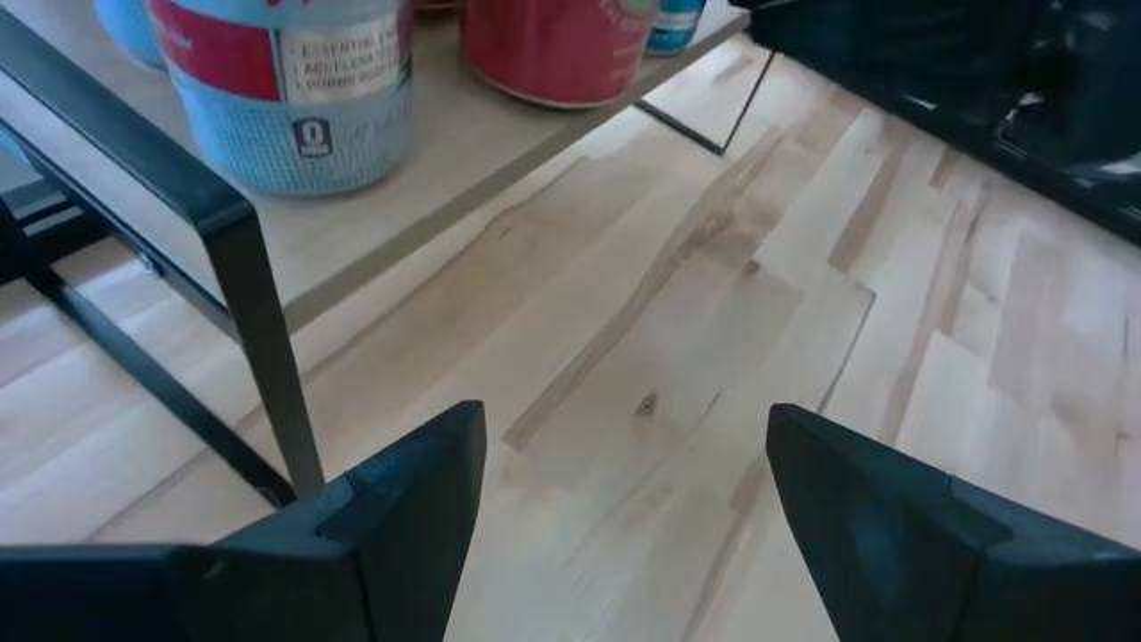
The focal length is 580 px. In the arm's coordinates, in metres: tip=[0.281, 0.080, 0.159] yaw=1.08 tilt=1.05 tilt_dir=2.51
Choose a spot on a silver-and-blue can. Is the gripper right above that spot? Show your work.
Silver-and-blue can: at (664, 47)
Where the gripper would land: (505, 627)
Gap right in the image ≈ 0.031 m
Gap up in the image ≈ 0.194 m
Image right, in the arm's axes = (cos(yaw), sin(yaw)) = (cos(1.08), sin(1.08)) = (0.471, 0.882)
Image up, in the arm's axes = (-sin(yaw), cos(yaw)) = (-0.882, 0.471)
Move = gap right · image right + gap up · image up = 0.031 · (0.471, 0.882) + 0.194 · (-0.882, 0.471) = (-0.157, 0.119) m
Target = tip + move = (0.281, 0.080) + (-0.157, 0.119) = (0.124, 0.199) m
Distance to move = √((-0.157)² + 0.119²) = 0.197 m
Lined up (within 0.02 m)? 0.197 ≥ 0.02, so no
